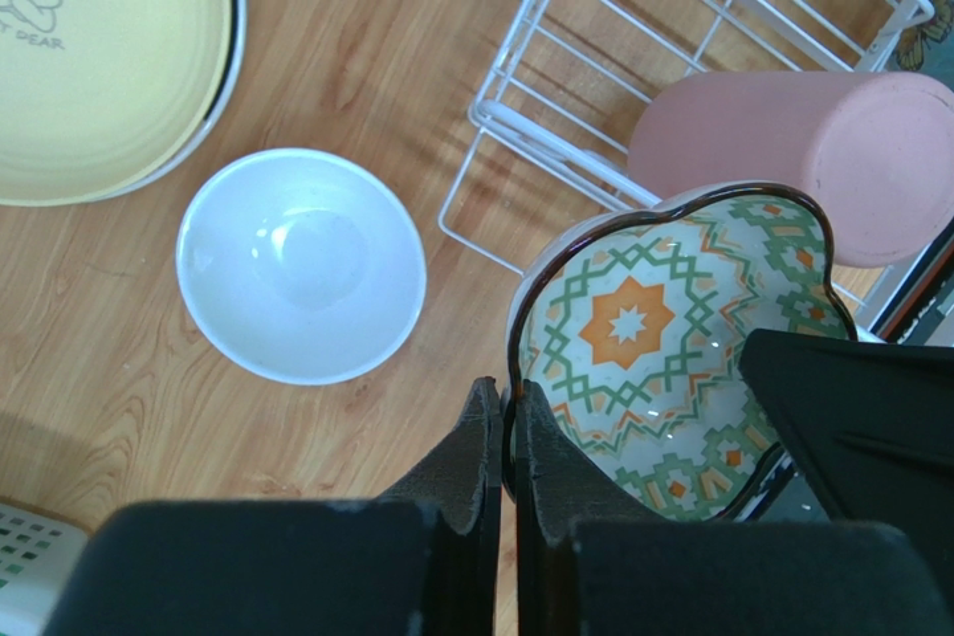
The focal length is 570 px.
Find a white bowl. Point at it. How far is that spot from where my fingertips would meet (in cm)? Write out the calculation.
Where the fingertips would meet: at (510, 394), depth ≈ 14.9 cm
White bowl: at (300, 251), depth ≈ 31.7 cm
Ahead = object depth − fingertip depth = 31.7 − 14.9 = 16.8 cm
Right of the fingertips ≈ -11.8 cm
Down from the fingertips ≈ -5.8 cm
Straight-line distance = √(ahead² + right² + down²) = √(16.8² + (-11.8)² + (-5.8)²) = 21.3 cm
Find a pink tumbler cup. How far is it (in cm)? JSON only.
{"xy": [852, 135], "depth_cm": 17.3}
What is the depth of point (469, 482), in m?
0.081
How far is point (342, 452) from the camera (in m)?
0.370
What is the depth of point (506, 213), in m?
0.339
